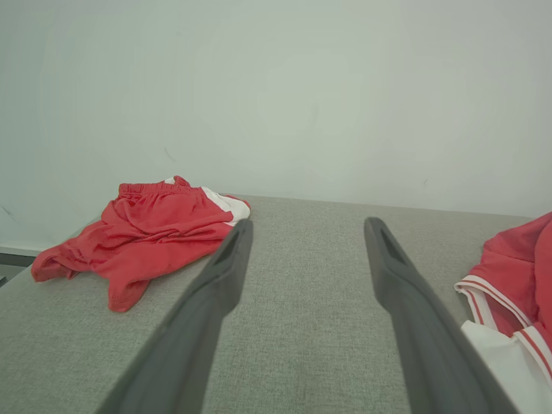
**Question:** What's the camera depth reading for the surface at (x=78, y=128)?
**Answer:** ~650 mm

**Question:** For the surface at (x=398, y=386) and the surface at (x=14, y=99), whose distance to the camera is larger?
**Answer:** the surface at (x=14, y=99)

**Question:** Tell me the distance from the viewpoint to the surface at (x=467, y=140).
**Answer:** ~554 mm

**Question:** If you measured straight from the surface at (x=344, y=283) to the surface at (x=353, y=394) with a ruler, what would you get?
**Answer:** ~107 mm

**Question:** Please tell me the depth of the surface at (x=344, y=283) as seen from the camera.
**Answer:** ~273 mm

